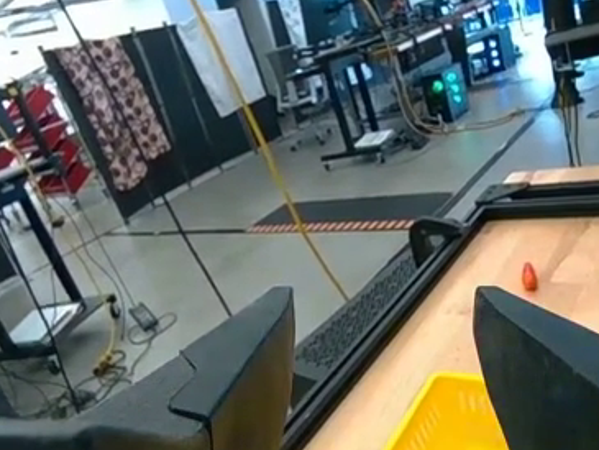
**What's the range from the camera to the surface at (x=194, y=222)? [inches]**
around 175.6 in

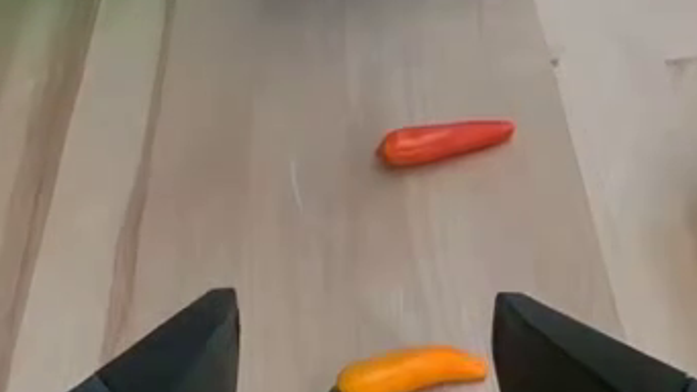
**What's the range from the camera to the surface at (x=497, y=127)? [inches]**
around 11.1 in

